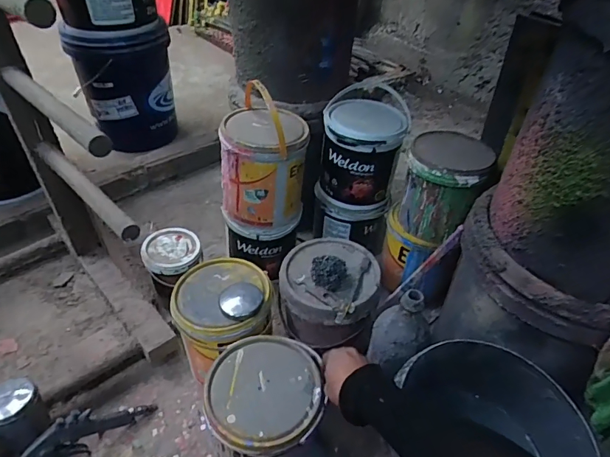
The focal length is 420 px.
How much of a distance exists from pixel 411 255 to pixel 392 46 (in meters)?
1.481

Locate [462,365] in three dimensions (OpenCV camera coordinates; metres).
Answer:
(0.243, 0.211, 0.652)

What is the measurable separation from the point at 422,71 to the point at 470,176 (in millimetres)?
1371

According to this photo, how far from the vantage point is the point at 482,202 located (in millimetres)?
687

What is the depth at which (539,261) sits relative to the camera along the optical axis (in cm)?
57.9

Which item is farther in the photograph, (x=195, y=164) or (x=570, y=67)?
(x=195, y=164)

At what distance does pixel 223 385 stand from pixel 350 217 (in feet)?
1.609

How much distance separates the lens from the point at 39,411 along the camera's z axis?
2.292 feet

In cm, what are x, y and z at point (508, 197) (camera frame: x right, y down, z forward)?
(28.2, -4.2, 58.8)

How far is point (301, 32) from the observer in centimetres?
85.6

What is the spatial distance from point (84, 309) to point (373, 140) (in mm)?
763

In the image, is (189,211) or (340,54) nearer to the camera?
(340,54)

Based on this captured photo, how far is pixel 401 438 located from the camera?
0.450m

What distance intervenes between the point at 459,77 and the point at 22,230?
5.753ft

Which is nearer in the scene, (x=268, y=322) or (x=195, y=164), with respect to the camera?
(x=268, y=322)

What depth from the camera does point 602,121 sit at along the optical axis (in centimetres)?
42.6

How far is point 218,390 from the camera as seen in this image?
0.634m

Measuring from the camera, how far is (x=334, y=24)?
0.859 metres

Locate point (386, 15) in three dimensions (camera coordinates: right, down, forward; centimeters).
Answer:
(39.5, -103.8, 206.7)

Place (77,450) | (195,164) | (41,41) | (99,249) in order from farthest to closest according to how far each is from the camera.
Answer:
(41,41)
(195,164)
(99,249)
(77,450)

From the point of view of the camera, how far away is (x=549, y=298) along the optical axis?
55.9 cm

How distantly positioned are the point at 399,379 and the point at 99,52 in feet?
3.938

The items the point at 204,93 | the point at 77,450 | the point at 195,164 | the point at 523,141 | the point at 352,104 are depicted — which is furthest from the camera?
the point at 204,93
